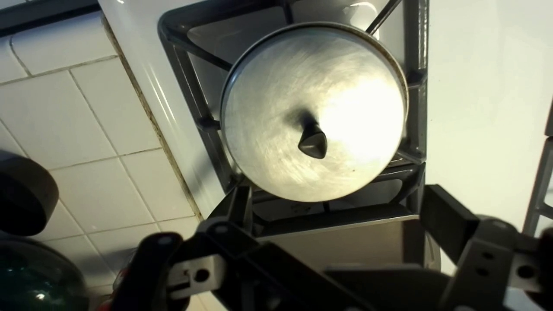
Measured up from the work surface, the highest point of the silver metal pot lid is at 13.1 centimetres.
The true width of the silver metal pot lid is 14.9 centimetres.
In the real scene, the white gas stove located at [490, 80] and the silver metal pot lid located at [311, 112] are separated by 22.8 centimetres, point to point.
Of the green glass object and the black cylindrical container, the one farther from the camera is the green glass object.
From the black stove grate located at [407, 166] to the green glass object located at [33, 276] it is 52.7 centimetres.
